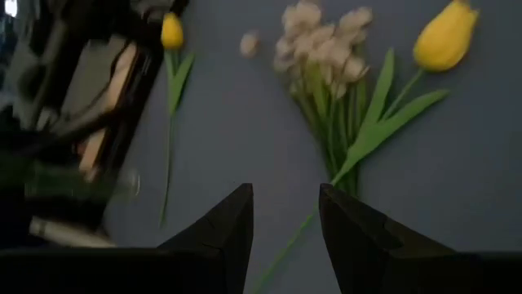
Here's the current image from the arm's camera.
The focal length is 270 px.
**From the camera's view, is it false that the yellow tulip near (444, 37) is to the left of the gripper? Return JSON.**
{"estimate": "yes"}

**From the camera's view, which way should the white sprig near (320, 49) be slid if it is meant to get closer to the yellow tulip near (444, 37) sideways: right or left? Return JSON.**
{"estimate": "right"}

